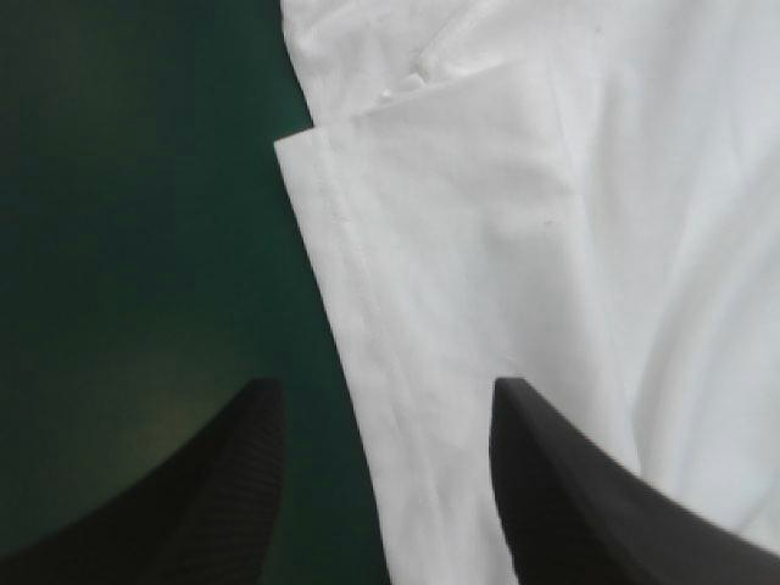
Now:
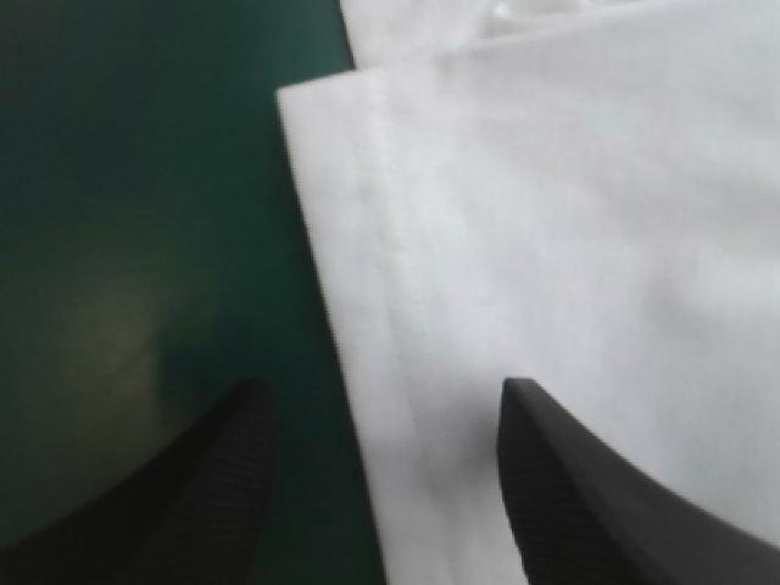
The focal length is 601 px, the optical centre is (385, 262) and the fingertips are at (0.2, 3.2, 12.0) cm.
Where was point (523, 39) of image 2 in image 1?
[393, 104]
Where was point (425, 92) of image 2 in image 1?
[350, 137]
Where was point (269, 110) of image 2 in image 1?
[269, 154]
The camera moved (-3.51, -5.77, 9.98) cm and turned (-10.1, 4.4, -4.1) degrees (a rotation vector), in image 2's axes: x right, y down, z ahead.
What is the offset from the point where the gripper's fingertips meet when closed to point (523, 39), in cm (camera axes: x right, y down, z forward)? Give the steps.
Match in image 1: (393, 104)
Lens distortion: small
With the camera's turn undone = (393, 104) rotated by (10.1, -4.4, 4.1) degrees = (362, -17)
Parallax in x = 362 - 523 = -161 px
Pixels from centre = 362 - 385 = -23 px
Depth = (focal length * move right - pixels from centre * move ahead) / parallax = (601 * (-3.51) - (-23) * 9.98) / (-161) = (-2109.51 - (-229.54)) / (-161) = -1879.97 / (-161) = 11.7 cm
Right of the camera = (x - centre x) * depth / focal length = (523 - 385) * 11.7 / 601 = 2.7 cm
Down from the camera = (y - centre y) * depth / focal length = (39 - 262) * 11.7 / 601 = -4.3 cm
Offset = (right, down, depth) - fingertips = (2.7, -4.3, 11.7) - (0.2, 3.2, 12.0) = (2.5, -7.5, -0.3) cm
Would the fingertips close on that exact spot? no
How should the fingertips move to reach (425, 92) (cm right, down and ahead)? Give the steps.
Match in image 1: (350, 137)
Lens distortion: small
With the camera's turn undone = (350, 137) rotated by (10.1, -4.4, 4.1) degrees = (314, 16)
Parallax in x = 314 - 425 = -111 px
Pixels from centre = 314 - 385 = -71 px
Depth = (focal length * move right - pixels from centre * move ahead) / parallax = (601 * (-3.51) - (-71) * 9.98) / (-111) = (-2109.51 - (-708.58)) / (-111) = -1400.93 / (-111) = 12.6 cm
Right of the camera = (x - centre x) * depth / focal length = (425 - 385) * 12.6 / 601 = 0.8 cm
Down from the camera = (y - centre y) * depth / focal length = (92 - 262) * 12.6 / 601 = -3.6 cm
Offset = (right, down, depth) - fingertips = (0.8, -3.6, 12.6) - (0.2, 3.2, 12.0) = (0.6, -6.8, 0.6) cm
Would the fingertips close on that exact spot? no
